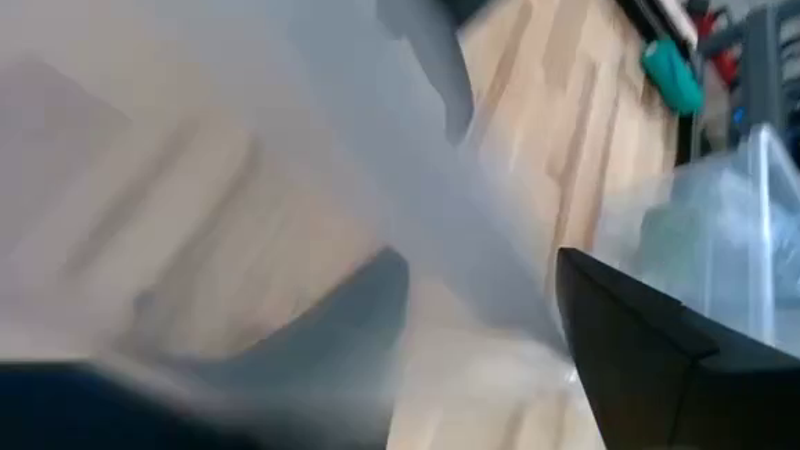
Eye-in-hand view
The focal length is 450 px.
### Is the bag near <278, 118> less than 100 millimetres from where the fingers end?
nope

